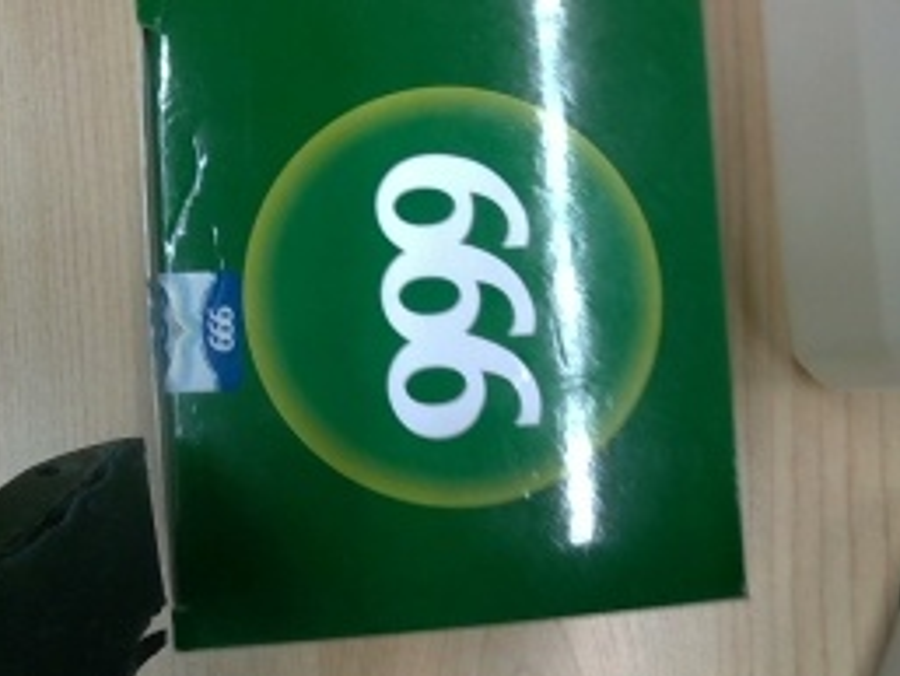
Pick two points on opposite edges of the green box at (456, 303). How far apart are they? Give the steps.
True size ≈ 7.3 cm
Edge pixels: (154, 325), (720, 285)
Apparent size = sqrt((720 - 154)^2 + (325 - 285)^2) = 567 px
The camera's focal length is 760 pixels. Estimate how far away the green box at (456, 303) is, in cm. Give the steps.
Depth = focal length * true size / apparent size = 760 * 7.3 / 567 = 9.8 cm
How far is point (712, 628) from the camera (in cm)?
17.8
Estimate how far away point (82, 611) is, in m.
0.07
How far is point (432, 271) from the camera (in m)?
0.10
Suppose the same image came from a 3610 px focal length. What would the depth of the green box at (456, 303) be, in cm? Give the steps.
Depth = focal length * true size / apparent size = 3610 * 7.3 / 567 = 46.5 cm
